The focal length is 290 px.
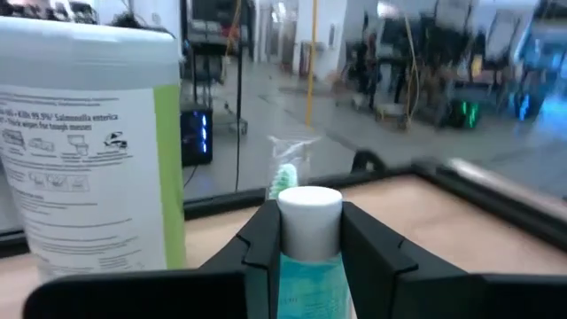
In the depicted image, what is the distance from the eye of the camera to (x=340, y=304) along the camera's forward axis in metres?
0.104

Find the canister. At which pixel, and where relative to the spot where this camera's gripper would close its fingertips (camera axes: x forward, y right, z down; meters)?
(89, 151), offset (0.050, -0.120, -0.025)

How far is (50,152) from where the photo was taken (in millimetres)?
155

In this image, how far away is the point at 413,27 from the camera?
13.166ft

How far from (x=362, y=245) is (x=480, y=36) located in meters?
5.172

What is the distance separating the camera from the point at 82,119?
15.2 centimetres

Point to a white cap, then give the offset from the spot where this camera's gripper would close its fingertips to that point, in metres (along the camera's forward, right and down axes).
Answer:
(309,213), offset (-0.017, -0.002, -0.003)

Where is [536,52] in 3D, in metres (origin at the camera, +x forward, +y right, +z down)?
(4.016, 3.544, -1.549)

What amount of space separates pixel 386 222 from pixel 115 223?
0.307 meters

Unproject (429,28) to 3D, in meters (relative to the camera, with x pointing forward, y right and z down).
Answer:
(3.969, 2.002, -1.863)

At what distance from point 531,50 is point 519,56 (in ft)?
0.454

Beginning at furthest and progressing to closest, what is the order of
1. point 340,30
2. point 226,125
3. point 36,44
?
1. point 340,30
2. point 226,125
3. point 36,44

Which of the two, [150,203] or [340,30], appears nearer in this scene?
[150,203]

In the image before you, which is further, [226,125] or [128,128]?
[226,125]

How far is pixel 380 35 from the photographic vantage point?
4172 mm

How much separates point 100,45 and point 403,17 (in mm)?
4675

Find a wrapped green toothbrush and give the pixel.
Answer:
[285,173]

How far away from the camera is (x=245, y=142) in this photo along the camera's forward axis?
9.002 ft

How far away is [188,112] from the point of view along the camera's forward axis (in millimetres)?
2367

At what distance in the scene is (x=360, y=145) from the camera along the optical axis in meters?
2.874
